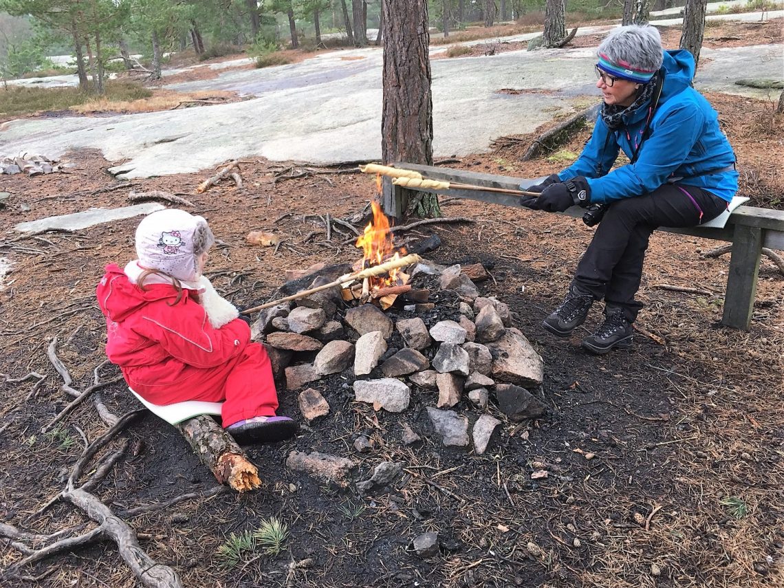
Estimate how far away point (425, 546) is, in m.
2.172
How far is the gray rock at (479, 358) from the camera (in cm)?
293.6
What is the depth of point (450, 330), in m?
3.031
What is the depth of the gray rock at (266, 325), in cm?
345.3
